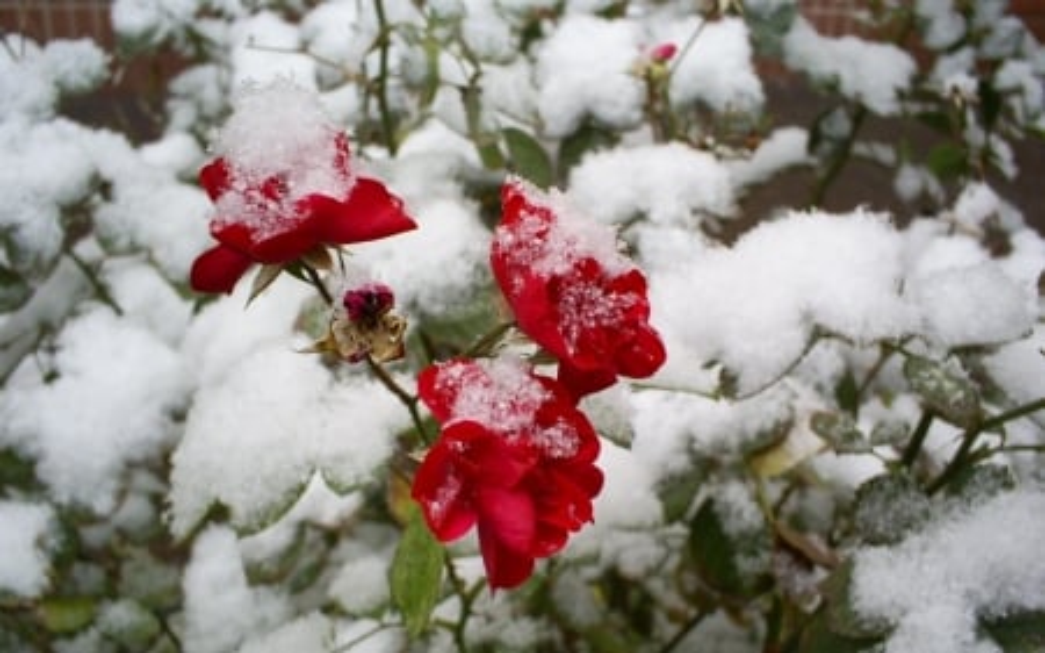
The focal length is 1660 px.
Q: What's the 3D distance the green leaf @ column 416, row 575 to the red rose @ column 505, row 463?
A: I'd say 0.094 meters.
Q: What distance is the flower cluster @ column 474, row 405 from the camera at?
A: It's roughly 0.483 meters from the lens.
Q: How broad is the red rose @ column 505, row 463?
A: Roughly 0.063 meters.
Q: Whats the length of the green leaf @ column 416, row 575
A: My estimate is 0.041 meters.
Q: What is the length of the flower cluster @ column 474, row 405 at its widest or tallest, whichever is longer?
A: It comes to about 0.153 meters.
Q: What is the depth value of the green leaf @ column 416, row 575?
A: 0.548 meters.
